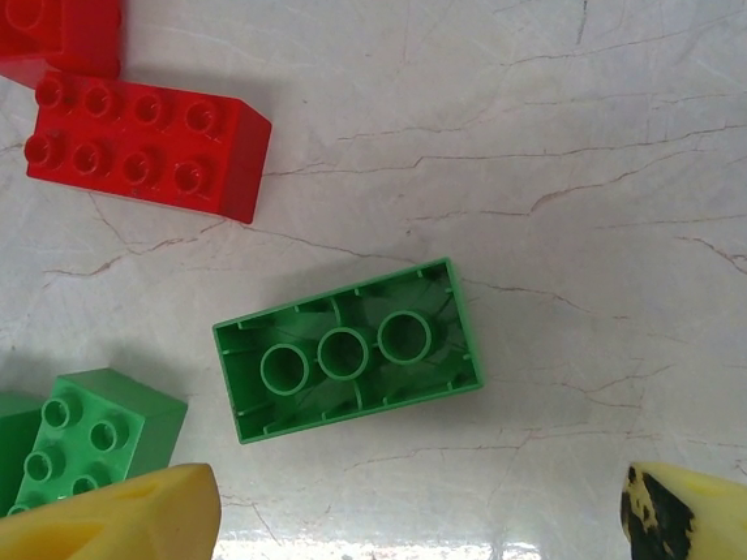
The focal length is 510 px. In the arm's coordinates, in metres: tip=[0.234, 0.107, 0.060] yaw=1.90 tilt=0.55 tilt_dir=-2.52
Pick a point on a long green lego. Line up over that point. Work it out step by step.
Long green lego: at (21, 403)
Where the gripper would land: (449, 435)
Offset right in the picture ≈ -0.135 m
Offset up in the picture ≈ 0.008 m
Picture right, in the arm's axes = (cos(yaw), sin(yaw)) = (cos(1.90), sin(1.90)) = (-0.323, 0.946)
Picture up, in the arm's axes = (-sin(yaw), cos(yaw)) = (-0.946, -0.323)
Move = offset right × picture right + offset up × picture up = -0.135 × (-0.323, 0.946) + 0.008 × (-0.946, -0.323) = (0.036, -0.130) m
Goal = tip + move = (0.234, 0.107) + (0.036, -0.130) = (0.270, -0.023) m
Distance to move = √(0.036² + (-0.130)²) = 0.135 m
Lined up before moving (within 0.02 m)? 0.135 ≥ 0.02, so no
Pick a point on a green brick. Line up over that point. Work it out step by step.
Green brick: at (381, 344)
Where the gripper would land: (449, 435)
Offset right in the picture ≈ -0.014 m
Offset up in the picture ≈ 0.026 m
Picture right, in the arm's axes = (cos(yaw), sin(yaw)) = (cos(1.90), sin(1.90)) = (-0.323, 0.946)
Picture up, in the arm's axes = (-sin(yaw), cos(yaw)) = (-0.946, -0.323)
Move = offset right × picture right + offset up × picture up = -0.014 × (-0.323, 0.946) + 0.026 × (-0.946, -0.323) = (-0.020, -0.022) m
Goal = tip + move = (0.234, 0.107) + (-0.020, -0.022) = (0.214, 0.085) m
Distance to move = √((-0.020)² + (-0.022)²) = 0.030 m
Lined up before moving (within 0.02 m)? 0.030 ≥ 0.02, so no
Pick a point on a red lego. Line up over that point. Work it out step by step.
Red lego: at (120, 138)
Where the gripper would land: (449, 435)
Offset right in the picture ≈ -0.089 m
Offset up in the picture ≈ 0.084 m
Picture right, in the arm's axes = (cos(yaw), sin(yaw)) = (cos(1.90), sin(1.90)) = (-0.323, 0.946)
Picture up, in the arm's axes = (-sin(yaw), cos(yaw)) = (-0.946, -0.323)
Move = offset right × picture right + offset up × picture up = -0.089 × (-0.323, 0.946) + 0.084 × (-0.946, -0.323) = (-0.051, -0.111) m
Goal = tip + move = (0.234, 0.107) + (-0.051, -0.111) = (0.183, -0.004) m
Distance to move = √((-0.051)² + (-0.111)²) = 0.122 m
Lined up before moving (within 0.02 m)? 0.122 ≥ 0.02, so no
